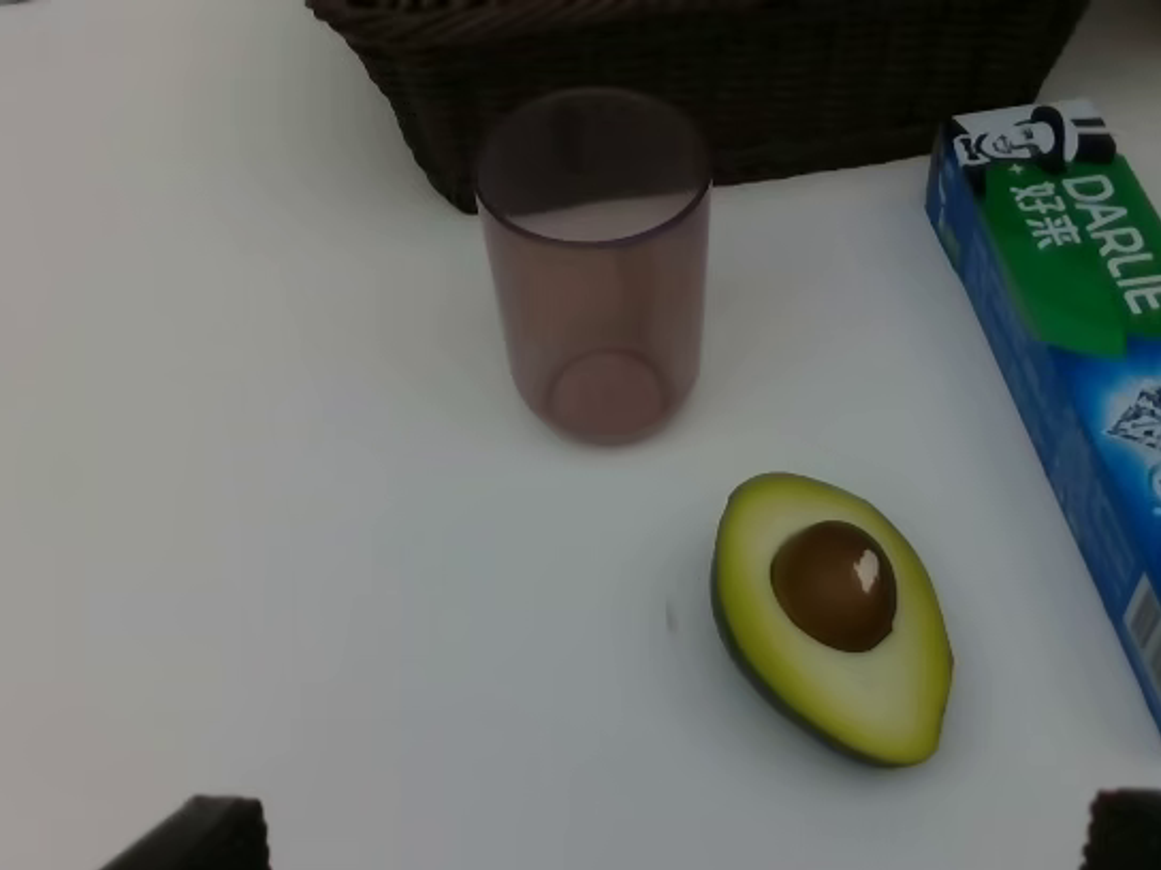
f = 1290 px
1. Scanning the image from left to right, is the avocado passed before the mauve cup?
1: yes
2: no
2
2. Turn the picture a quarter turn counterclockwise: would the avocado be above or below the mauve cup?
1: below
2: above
2
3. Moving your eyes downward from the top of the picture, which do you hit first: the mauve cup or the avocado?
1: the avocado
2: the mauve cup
2
